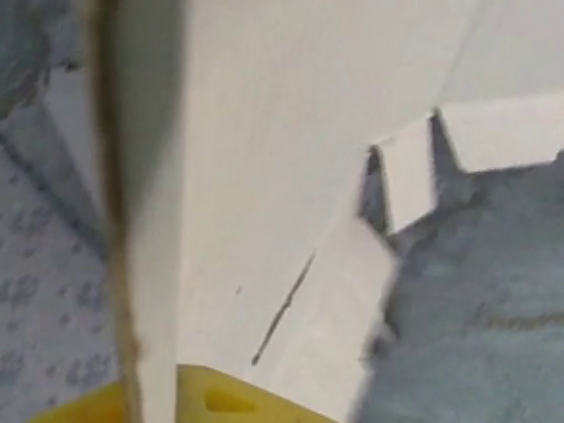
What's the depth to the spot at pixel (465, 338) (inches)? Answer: That's 19.9 in.
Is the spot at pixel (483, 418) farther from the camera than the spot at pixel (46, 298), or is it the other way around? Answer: The spot at pixel (46, 298) is further away.
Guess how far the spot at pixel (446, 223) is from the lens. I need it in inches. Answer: About 18.1 in from the camera.
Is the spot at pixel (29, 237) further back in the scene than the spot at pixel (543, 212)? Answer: yes
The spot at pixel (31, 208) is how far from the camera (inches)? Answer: Around 32.9 in.
